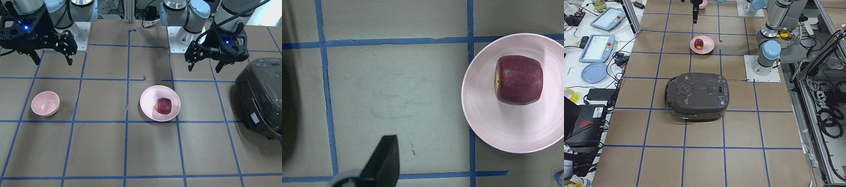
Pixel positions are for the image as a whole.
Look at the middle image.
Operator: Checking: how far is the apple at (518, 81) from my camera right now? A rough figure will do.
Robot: 0.40 meters.
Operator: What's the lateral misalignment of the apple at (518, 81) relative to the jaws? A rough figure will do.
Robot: 0.06 meters right.
